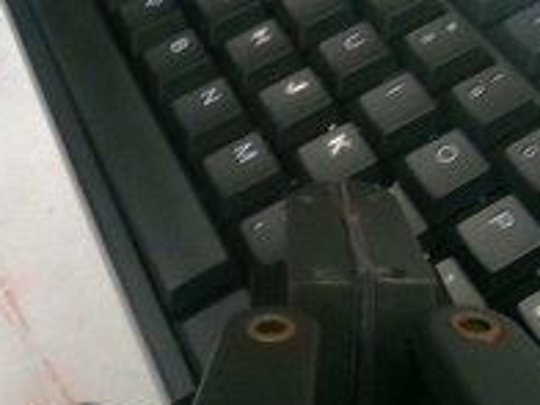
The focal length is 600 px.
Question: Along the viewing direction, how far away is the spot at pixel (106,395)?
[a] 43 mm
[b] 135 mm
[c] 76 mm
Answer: [b]

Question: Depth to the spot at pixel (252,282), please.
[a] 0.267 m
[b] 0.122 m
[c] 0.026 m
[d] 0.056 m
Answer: [b]

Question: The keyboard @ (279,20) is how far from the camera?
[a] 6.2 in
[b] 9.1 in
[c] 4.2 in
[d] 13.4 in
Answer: [a]

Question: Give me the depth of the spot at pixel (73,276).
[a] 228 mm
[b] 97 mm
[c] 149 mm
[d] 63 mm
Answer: [c]

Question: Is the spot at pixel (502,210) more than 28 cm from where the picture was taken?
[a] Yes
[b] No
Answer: [b]

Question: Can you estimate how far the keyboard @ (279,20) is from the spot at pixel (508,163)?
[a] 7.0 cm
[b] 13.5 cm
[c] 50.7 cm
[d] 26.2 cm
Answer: [a]

